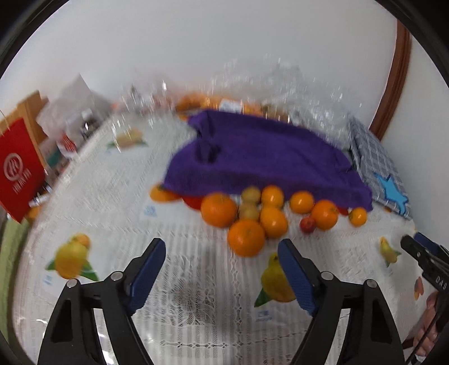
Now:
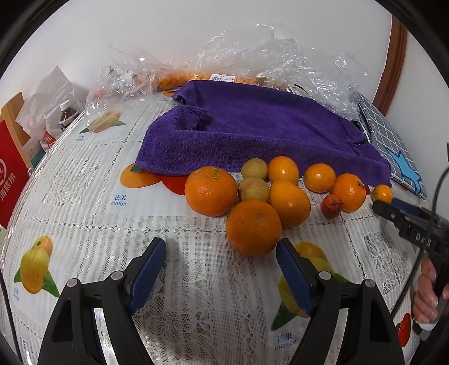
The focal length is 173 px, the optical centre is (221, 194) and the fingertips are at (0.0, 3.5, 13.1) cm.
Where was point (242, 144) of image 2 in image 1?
[243, 175]
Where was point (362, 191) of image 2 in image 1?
[334, 215]
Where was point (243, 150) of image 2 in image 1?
[243, 179]
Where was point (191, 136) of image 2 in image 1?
[206, 168]
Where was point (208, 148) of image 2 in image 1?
[217, 177]
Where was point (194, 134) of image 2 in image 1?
[208, 167]
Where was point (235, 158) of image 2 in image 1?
[237, 185]
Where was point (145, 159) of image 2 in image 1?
[170, 182]
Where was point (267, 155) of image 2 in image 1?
[262, 183]
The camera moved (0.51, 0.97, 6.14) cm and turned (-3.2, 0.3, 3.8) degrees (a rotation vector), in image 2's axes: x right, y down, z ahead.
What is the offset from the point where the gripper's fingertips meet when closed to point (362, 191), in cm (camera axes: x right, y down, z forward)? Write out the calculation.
Match in image 1: (334, 215)
Lens distortion: too large to triangulate
Depth: about 13.6 cm
Right of the camera: about 14.8 cm
Down from the camera: about -0.3 cm
From the fingertips = (right, down, depth) - fingertips = (14.8, -0.3, 13.6) - (0.0, 3.5, 13.1) = (14.8, -3.8, 0.5) cm
Between the fingers? no
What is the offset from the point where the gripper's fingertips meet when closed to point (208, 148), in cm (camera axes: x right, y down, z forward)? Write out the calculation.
Match in image 1: (217, 177)
Lens distortion: too large to triangulate
Depth: about 15.4 cm
Right of the camera: about -1.2 cm
Down from the camera: about -4.3 cm
From the fingertips = (right, down, depth) - fingertips = (-1.2, -4.3, 15.4) - (0.0, 3.5, 13.1) = (-1.2, -7.8, 2.3) cm
Between the fingers? no
